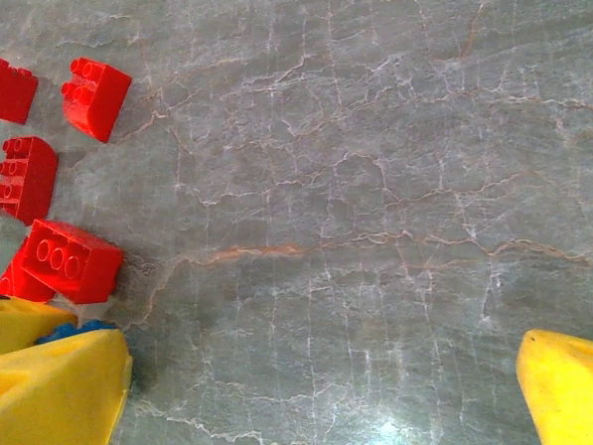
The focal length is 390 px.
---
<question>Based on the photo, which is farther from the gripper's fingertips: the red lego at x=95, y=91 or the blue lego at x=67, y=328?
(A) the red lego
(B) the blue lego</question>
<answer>A</answer>
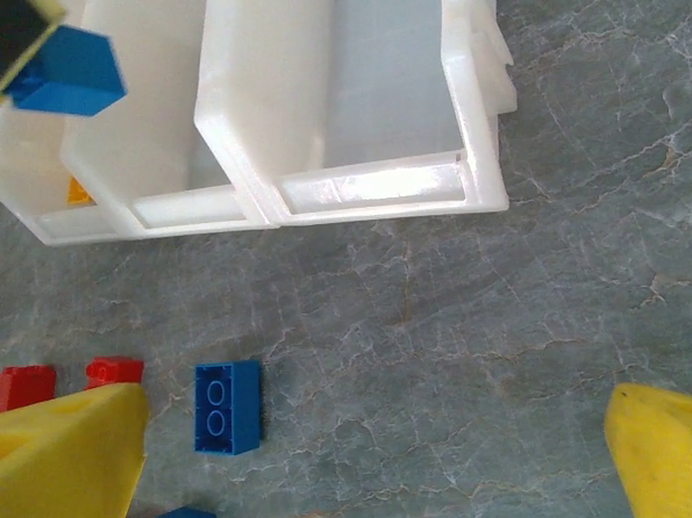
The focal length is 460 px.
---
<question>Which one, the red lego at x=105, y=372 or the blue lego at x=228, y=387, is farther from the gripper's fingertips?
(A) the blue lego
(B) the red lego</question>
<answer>B</answer>
